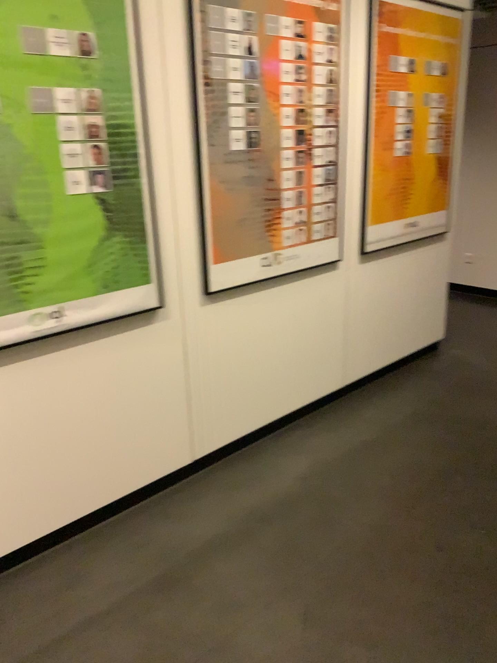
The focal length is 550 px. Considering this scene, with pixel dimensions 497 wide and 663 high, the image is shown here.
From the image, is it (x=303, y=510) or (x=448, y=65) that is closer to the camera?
(x=303, y=510)

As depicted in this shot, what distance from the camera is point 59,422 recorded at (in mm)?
2023

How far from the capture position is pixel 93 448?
2.15 metres

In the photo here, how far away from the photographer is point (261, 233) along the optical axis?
98.8 inches

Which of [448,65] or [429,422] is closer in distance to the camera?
[429,422]

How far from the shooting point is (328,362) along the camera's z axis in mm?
3127

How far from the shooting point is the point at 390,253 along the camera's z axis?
332 cm

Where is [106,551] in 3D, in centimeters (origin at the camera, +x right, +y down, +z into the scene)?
(-53, 86, 209)

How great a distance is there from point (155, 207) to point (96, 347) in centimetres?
57

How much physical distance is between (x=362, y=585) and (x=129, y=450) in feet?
3.38

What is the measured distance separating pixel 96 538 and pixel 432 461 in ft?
5.03

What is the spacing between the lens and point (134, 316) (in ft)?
7.05

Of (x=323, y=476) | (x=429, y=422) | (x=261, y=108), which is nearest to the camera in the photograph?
(x=261, y=108)

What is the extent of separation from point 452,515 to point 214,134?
1.80 m

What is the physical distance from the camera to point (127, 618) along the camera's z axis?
179 cm

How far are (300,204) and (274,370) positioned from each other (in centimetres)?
83

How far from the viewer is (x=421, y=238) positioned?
3.52 m

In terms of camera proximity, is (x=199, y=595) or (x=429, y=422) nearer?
(x=199, y=595)

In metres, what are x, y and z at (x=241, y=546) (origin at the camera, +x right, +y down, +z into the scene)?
(-0.03, 0.84, 2.10)

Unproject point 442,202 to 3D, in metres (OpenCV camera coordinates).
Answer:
(1.26, -0.79, 3.56)

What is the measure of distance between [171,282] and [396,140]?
1651mm

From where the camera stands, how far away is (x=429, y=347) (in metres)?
3.95

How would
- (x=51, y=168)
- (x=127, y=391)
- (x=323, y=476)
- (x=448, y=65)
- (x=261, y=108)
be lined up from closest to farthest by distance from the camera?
(x=51, y=168), (x=127, y=391), (x=261, y=108), (x=323, y=476), (x=448, y=65)
